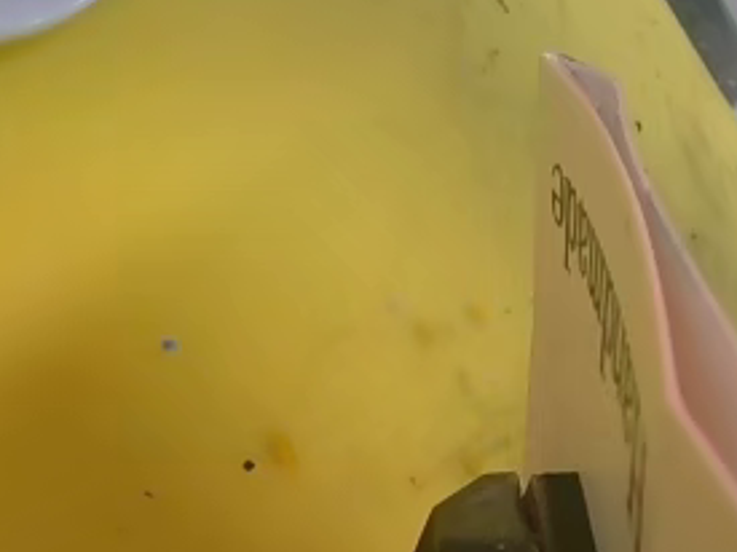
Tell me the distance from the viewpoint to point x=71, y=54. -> Roughly 16.0 cm.
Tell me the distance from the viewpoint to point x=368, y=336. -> Roughly 17.5 cm.
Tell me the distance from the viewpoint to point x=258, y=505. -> Roughly 13.6 cm.
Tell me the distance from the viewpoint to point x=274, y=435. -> Roughly 14.5 cm.
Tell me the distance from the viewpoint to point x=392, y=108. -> Roughly 21.8 cm.
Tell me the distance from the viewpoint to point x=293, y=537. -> Roughly 13.7 cm.
